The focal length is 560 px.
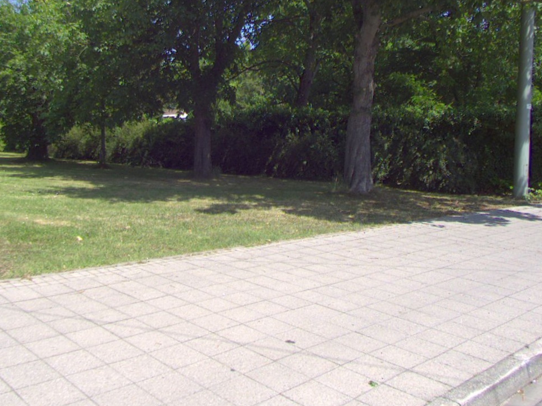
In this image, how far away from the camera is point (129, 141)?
83.8ft

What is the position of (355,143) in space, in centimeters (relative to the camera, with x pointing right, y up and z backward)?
(200, 139, -1383)

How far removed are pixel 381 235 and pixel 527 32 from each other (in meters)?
9.37

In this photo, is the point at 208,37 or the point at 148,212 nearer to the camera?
the point at 148,212

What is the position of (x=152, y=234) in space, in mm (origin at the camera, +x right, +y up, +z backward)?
(-1608, -412, -7495)

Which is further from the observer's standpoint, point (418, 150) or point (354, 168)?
point (418, 150)

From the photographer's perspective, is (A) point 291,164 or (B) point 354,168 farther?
(A) point 291,164

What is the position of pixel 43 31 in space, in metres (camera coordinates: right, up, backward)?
(-6.15, 4.45, -14.25)

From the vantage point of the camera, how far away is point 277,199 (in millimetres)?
12292

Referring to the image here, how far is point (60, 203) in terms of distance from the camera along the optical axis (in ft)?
32.1

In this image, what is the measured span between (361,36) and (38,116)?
516 inches

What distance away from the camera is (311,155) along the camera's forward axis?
19254mm

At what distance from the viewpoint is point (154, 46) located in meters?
13.7

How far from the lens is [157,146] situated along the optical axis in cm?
2464

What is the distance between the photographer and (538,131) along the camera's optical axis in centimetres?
1565

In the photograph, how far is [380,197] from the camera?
1344cm

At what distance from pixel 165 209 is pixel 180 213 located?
433 mm

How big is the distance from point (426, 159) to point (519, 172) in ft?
7.91

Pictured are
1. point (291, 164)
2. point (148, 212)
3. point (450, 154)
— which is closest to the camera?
point (148, 212)

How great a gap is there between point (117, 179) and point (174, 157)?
7.99m

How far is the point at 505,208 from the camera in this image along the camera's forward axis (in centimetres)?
1227

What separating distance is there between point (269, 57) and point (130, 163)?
309 inches

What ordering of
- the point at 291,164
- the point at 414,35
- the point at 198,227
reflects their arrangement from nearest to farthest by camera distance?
the point at 198,227, the point at 291,164, the point at 414,35
